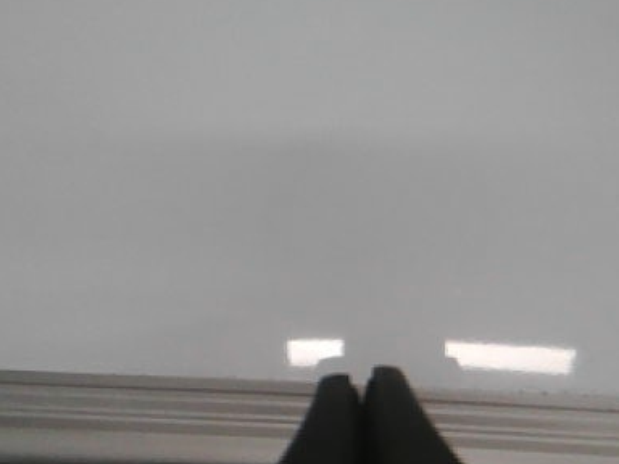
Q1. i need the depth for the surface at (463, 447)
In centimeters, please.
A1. 16.5 cm

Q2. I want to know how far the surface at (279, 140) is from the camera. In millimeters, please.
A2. 187 mm

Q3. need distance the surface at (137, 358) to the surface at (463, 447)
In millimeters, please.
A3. 76 mm

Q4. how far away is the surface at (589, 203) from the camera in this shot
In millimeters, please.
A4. 179 mm

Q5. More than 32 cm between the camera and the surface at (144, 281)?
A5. No

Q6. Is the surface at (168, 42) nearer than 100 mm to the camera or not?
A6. No

